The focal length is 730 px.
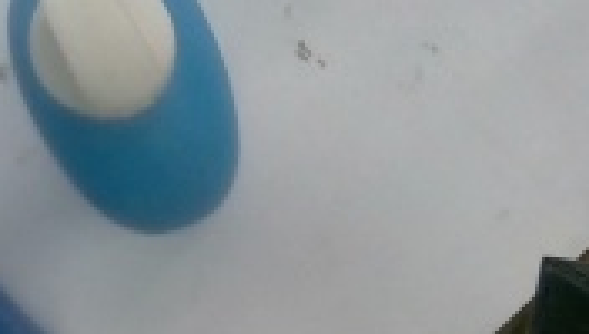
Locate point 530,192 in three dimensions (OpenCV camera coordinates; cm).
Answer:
(10.9, 1.3, 37.5)

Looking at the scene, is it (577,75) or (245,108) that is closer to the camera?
(245,108)

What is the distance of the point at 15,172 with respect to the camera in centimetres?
33.7

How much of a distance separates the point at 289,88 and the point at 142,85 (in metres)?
0.199

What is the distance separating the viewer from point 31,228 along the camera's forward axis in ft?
1.109

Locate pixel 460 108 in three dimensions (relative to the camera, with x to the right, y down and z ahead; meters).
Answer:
(0.075, -0.027, 0.370)

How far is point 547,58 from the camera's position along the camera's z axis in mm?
375

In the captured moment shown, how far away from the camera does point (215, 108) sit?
0.191 m

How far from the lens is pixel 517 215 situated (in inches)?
14.74

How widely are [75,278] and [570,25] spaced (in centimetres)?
26.3

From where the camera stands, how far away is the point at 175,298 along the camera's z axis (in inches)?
13.75

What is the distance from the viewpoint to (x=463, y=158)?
370 mm

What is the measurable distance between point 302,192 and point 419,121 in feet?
0.210

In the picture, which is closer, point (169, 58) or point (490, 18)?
point (169, 58)

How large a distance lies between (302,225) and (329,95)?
0.208 feet

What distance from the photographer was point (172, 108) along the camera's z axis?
0.174m

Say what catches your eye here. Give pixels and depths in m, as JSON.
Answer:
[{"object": "white cap", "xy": [102, 38], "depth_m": 0.154}, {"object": "bottle", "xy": [128, 115], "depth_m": 0.166}]

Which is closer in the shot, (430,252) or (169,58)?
(169,58)
